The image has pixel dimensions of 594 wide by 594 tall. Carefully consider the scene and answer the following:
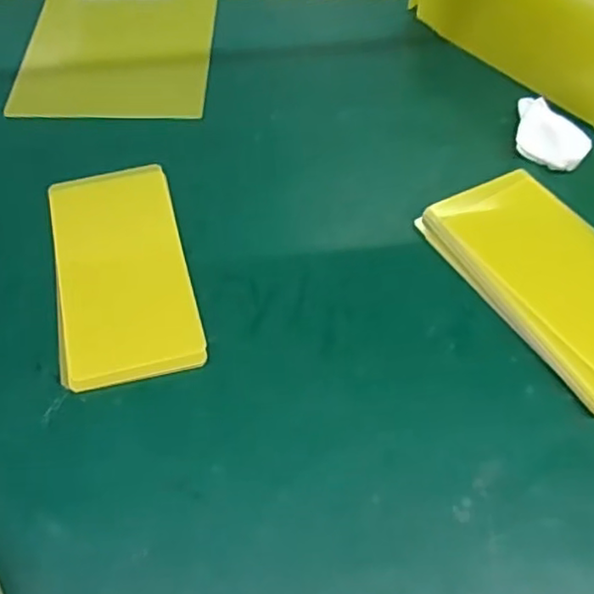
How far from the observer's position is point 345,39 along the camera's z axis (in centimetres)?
48.6

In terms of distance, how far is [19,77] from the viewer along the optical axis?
17.35 inches

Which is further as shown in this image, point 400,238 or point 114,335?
point 400,238

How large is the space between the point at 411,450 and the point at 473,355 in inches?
2.48

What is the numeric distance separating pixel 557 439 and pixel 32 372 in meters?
0.25

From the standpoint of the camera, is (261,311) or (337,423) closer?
(337,423)

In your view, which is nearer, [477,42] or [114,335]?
[114,335]

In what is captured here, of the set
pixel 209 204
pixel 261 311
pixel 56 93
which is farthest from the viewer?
pixel 56 93

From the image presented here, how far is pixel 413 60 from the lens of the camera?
1.531ft

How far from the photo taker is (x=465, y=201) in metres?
0.37

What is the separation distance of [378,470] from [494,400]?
0.07 meters

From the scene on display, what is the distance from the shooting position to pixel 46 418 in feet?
0.97

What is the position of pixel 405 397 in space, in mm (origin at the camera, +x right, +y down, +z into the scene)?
(52, 49, 313)

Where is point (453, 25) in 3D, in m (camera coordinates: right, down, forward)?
(0.109, -0.190, 0.468)

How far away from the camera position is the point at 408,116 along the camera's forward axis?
434 millimetres

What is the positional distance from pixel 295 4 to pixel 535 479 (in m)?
0.39

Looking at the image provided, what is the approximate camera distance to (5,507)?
27.1 centimetres

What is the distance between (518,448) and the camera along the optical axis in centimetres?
29.8

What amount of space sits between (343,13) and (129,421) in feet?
1.19

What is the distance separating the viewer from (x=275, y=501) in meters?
0.28

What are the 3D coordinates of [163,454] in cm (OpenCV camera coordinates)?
(-6.1, 7.2, 28.8)

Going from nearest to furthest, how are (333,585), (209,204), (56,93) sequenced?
(333,585) < (209,204) < (56,93)

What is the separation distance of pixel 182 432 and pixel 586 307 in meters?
0.21
